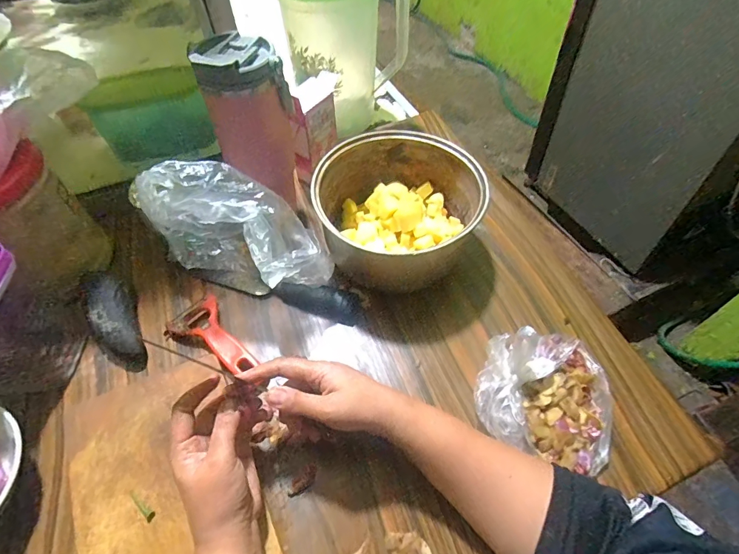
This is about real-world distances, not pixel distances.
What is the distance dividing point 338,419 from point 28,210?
1.332 feet

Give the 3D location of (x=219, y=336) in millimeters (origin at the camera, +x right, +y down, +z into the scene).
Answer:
(-170, 68, 463)

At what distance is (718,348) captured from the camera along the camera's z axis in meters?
1.048

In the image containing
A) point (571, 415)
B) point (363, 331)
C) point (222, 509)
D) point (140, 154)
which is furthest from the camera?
point (140, 154)

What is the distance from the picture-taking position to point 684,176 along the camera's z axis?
0.966 metres

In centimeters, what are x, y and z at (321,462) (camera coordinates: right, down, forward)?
(-4.8, 18.5, 40.6)

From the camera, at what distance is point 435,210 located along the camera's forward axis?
56.4cm

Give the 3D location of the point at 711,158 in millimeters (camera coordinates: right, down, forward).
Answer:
(741, -257, 881)

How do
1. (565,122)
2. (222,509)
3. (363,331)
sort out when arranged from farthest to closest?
1. (565,122)
2. (363,331)
3. (222,509)

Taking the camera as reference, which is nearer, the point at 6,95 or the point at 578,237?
the point at 6,95

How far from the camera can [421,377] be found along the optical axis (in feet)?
1.506

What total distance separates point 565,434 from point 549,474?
72 mm

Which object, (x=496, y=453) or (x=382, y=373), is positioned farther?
(x=382, y=373)

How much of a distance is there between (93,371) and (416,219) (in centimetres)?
43.1

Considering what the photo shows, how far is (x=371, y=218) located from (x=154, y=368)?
32.8 centimetres

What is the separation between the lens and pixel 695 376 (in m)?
1.099

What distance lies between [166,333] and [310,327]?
17.2cm

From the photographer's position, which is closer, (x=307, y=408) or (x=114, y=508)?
(x=307, y=408)

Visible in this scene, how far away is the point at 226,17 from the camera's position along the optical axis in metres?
0.483

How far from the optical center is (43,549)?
0.368m

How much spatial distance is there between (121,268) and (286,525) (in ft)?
1.272

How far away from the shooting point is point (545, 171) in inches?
55.14

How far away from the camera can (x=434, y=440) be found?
34.9cm
